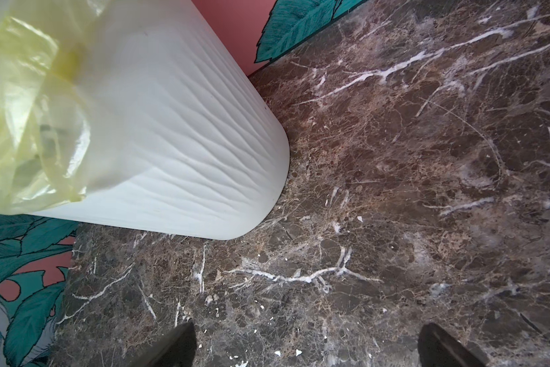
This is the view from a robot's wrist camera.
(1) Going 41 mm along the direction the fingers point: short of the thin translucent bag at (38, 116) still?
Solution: yep
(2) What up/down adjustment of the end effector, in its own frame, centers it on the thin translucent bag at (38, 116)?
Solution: up 75 mm
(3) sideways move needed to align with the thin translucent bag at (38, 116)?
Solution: left 135 mm
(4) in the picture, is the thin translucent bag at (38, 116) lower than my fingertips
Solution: nope
